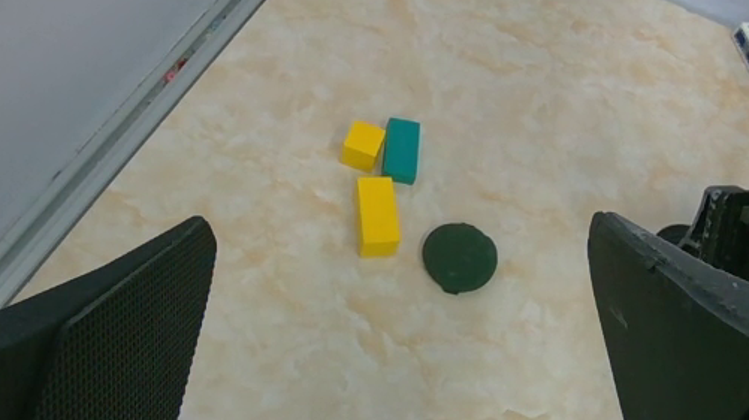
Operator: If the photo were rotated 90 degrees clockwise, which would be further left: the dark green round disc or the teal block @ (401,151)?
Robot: the dark green round disc
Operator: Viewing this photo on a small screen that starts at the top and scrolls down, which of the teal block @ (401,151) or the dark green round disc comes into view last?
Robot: the dark green round disc
